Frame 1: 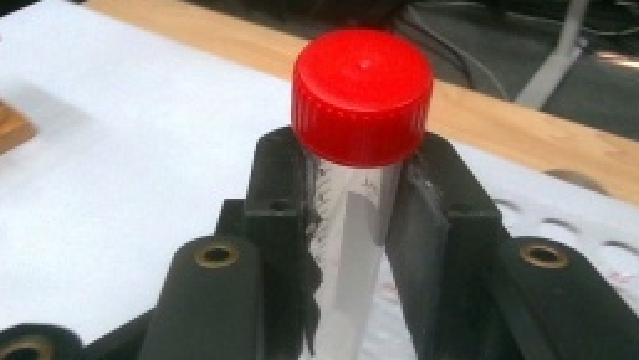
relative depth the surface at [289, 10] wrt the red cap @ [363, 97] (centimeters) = 154.4
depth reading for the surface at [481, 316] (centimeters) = 7.7
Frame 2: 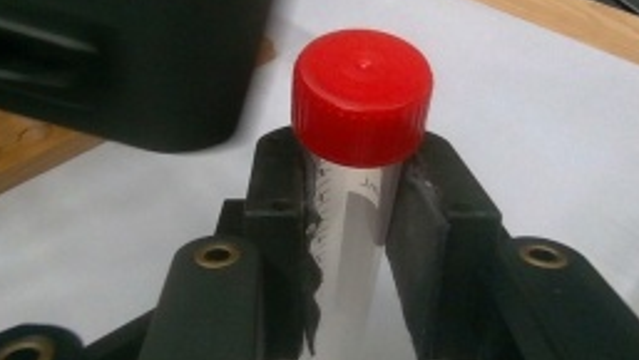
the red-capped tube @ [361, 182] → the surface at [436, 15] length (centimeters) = 37.0
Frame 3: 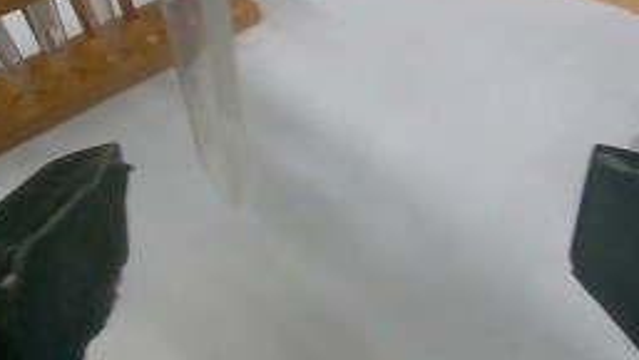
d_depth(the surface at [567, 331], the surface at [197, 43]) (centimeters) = 8.6
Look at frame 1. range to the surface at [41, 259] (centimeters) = 30.6
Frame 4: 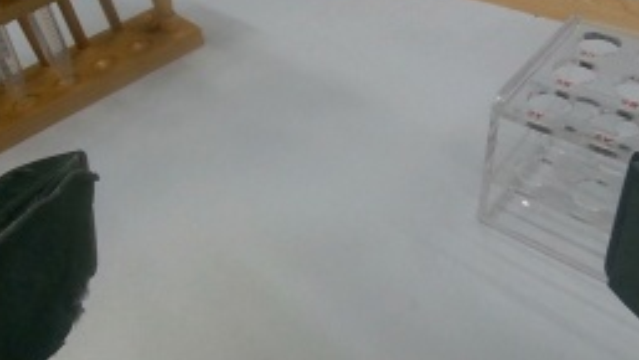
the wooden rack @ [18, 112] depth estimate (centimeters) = 35.5
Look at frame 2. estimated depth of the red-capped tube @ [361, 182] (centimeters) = 7.4
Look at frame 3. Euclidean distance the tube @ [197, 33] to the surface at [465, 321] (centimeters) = 15.8
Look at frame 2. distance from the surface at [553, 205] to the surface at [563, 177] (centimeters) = 2.2
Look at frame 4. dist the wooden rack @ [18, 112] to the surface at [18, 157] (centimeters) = 3.5
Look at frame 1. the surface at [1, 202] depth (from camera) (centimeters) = 34.0
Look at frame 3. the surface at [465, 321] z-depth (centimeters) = 22.2
